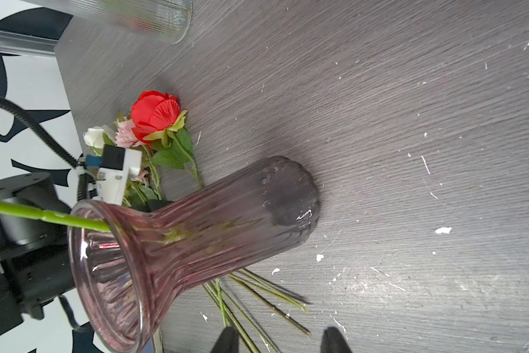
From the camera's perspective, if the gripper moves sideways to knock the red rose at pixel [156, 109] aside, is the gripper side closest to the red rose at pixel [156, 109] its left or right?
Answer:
left
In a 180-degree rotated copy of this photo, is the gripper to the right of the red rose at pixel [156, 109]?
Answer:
no
